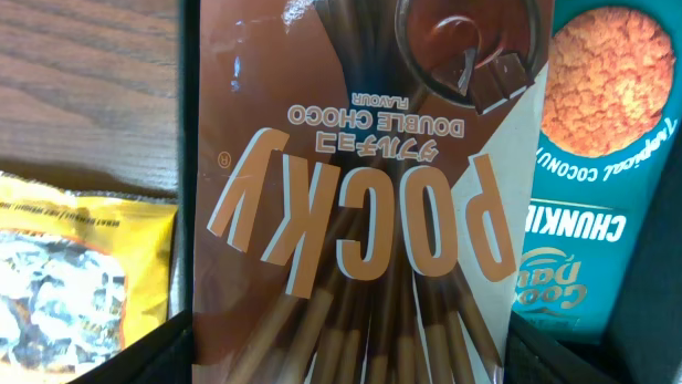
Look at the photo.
Prompt: camera to the spot at pixel (431,86) distance pls
Response: It's 0.071 m away.

Prompt: Does the camera see the spot at pixel (648,124) at a greater distance than the spot at pixel (211,155)?
Response: Yes.

Prompt: Which has the lower depth value, the spot at pixel (420,185) or the spot at pixel (622,350)?
Response: Going with the spot at pixel (420,185).

Prompt: Next, the distance between the spot at pixel (653,375) and the spot at pixel (420,185).
Response: approx 0.171 m

Prompt: Looking at this photo, what's the depth of the spot at pixel (653,375)?
Response: 0.157 m, roughly.

